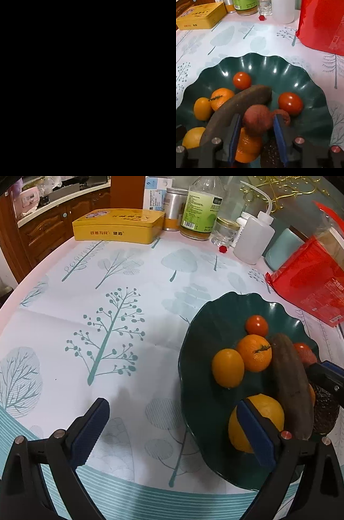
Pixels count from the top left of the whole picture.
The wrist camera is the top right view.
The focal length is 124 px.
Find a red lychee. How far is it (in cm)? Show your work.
Position in the image: (256, 121)
Edge pixels: (251, 105), (263, 133)
Size in the image = √((263 − 251)² + (133 − 105)²) = 30 px
Physical size ≈ 3.0 cm
Depth = focal length × physical size / size in the image = 124 × 3.0 / 30 = 12.4 cm
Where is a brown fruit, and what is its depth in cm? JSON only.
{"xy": [234, 108], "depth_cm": 13.4}
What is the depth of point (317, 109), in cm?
15.6
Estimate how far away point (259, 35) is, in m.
0.28
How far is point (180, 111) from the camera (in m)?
0.17
